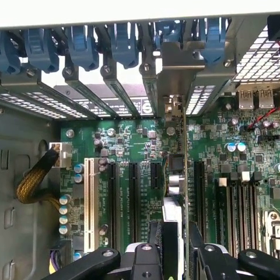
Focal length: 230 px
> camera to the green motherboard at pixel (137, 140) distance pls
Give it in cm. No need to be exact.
approximately 23 cm
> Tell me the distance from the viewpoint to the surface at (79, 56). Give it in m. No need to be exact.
approximately 0.11 m
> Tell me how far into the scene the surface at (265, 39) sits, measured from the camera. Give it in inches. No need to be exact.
approximately 5 in
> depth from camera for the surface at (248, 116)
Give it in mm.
approximately 214 mm
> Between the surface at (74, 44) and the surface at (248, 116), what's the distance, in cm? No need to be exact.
approximately 17 cm
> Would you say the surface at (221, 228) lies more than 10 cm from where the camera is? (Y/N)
Y
